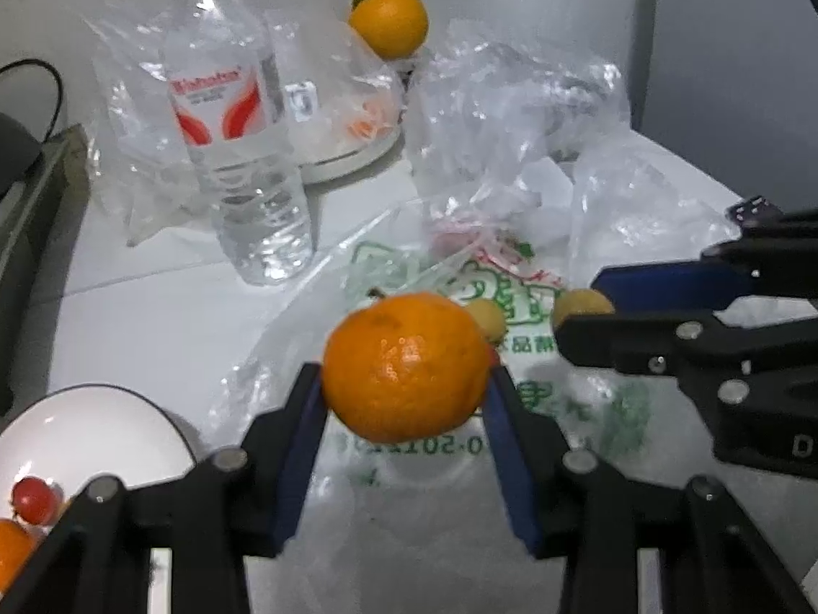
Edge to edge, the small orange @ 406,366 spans 4.3 centimetres.
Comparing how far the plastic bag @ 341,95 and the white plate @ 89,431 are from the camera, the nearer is the white plate.
